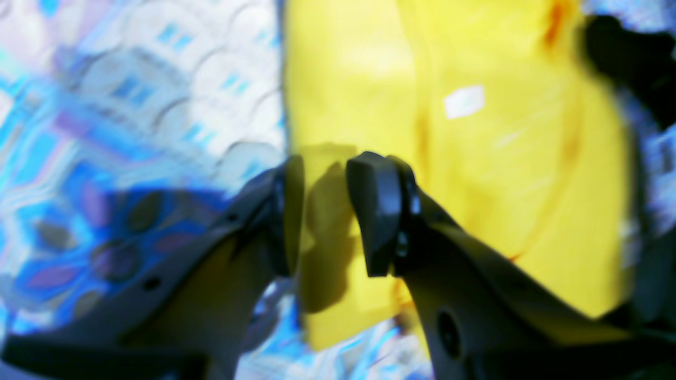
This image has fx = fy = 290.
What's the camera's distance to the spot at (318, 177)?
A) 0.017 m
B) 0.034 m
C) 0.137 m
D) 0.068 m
C)

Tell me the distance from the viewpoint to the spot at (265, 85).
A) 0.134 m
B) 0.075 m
A)

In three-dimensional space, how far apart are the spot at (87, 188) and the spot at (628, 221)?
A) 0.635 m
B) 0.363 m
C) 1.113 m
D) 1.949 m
B)

